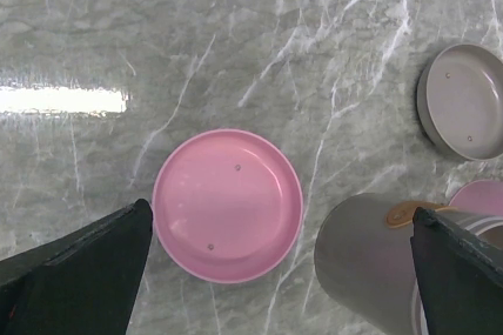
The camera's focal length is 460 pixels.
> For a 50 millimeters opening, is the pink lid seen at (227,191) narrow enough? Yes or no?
No.
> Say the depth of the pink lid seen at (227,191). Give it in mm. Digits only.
355
